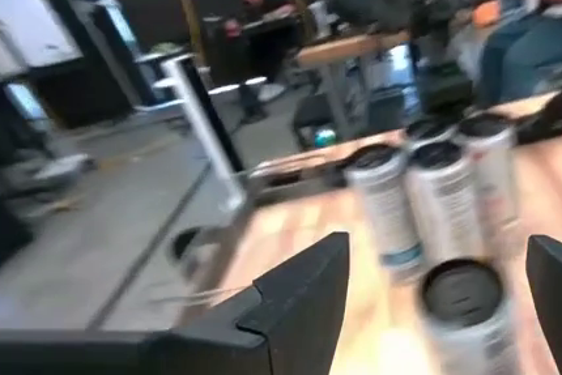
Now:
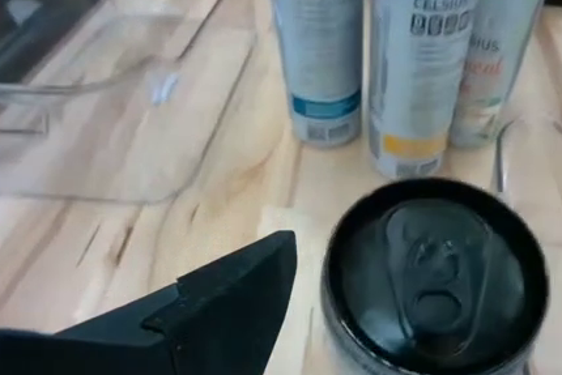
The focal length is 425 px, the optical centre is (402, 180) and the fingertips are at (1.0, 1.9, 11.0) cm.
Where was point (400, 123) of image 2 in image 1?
[450, 250]
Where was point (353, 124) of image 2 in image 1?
[422, 263]
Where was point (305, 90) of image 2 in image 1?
[387, 248]
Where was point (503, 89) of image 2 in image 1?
[511, 210]
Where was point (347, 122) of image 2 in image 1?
[417, 262]
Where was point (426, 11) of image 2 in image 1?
[443, 184]
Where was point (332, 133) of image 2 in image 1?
[410, 272]
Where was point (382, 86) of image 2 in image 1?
[432, 232]
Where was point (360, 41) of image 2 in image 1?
[411, 210]
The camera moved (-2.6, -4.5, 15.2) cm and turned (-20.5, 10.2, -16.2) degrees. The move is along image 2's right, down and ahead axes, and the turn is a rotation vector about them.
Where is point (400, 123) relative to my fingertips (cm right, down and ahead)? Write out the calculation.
Same point in image 1: (450, 250)
Lens distortion: small
Without the rotation = (450, 250) rotated by (20.5, -10.2, 16.2) degrees = (375, 98)
Disparity in x = 375 − 400 = -25 px
Pixels from centre = 375 − 402 = -27 px
Depth = (focal length × move right − pixels from centre × move ahead) / disparity = (425 × (-2.6) − (-27) × 15.2) / (-25) = (-1105 − (-410.4)) / (-25) = -694.6 / (-25) = 27.8 cm
Right of the camera = (x − centre x) × depth / focal length = (400 − 402) × 27.8 / 425 = -0.1 cm
Down from the camera = (y − centre y) × depth / focal length = (123 − 180) × 27.8 / 425 = -3.7 cm
From the fingertips = (right, down, depth) − fingertips = (-0.1, -3.7, 27.8) − (1.0, 1.9, 11.0) = (-1.1, -5.6, 16.8) cm
Between the fingers? no
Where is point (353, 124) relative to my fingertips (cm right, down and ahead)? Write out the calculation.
Same point in image 1: (422, 263)
Lens distortion: small
Without the rotation = (422, 263) rotated by (20.5, -10.2, 16.2) degrees = (344, 102)
Disparity in y = 102 − 124 = -22 px
Pixels from centre = 102 − 180 = -78 px
Depth = (focal length × move down − pixels from centre × move ahead) / disparity = (425 × (-4.5) − (-78) × 15.2) / (-22) = (-1912.5 − (-1185.6)) / (-22) = -726.9 / (-22) = 33.0 cm
Right of the camera = (x − centre x) × depth / focal length = (353 − 402) × 33.0 / 425 = -3.8 cm
Down from the camera = (y − centre y) × depth / focal length = (124 − 180) × 33.0 / 425 = -4.3 cm
From the fingertips = (right, down, depth) − fingertips = (-3.8, -4.3, 33.0) − (1.0, 1.9, 11.0) = (-4.8, -6.2, 22.0) cm
Between the fingers? no
